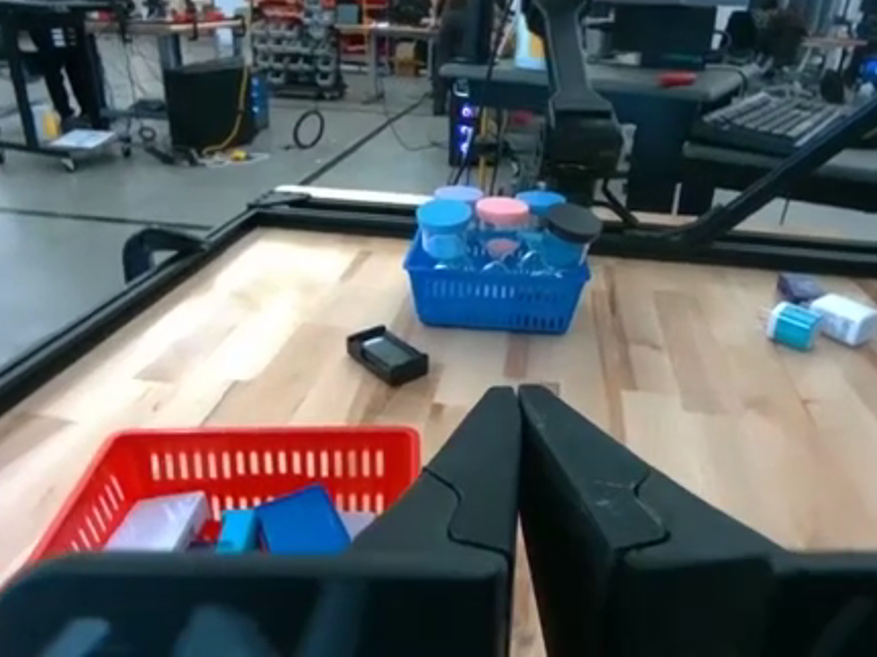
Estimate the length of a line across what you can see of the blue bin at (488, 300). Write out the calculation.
True span ≈ 13.7 cm
Opposite edges: (410, 280), (575, 304)
Apparent span = √((575 - 410)² + (304 - 280)²) = 167 px
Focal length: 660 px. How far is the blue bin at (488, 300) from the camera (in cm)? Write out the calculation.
Distance = focal length · true span / apparent span = 660 · 13.7 / 167 = 54.1 cm
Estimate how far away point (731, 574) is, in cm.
4.0
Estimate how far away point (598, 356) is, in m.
0.53
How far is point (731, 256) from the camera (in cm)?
71.7
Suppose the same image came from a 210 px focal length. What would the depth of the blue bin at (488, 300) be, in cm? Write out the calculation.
Distance = focal length · true span / apparent span = 210 · 13.7 / 167 = 17.2 cm
